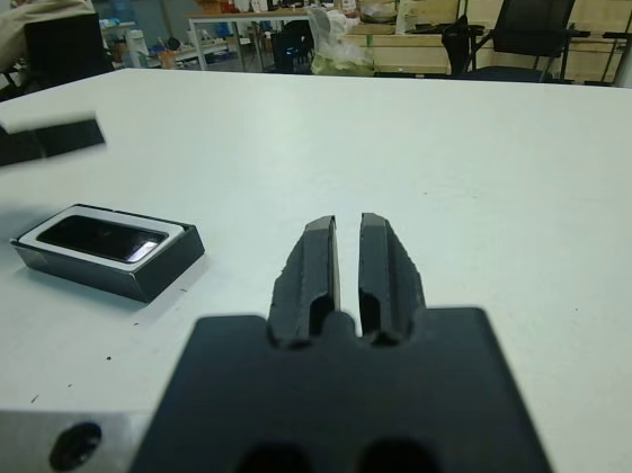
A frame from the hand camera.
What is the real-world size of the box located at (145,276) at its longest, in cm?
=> around 11.1 cm
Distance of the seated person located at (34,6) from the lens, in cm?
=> around 160.4 cm
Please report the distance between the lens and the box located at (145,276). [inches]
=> around 7.1 in
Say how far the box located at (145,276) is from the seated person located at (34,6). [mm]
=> around 2370 mm
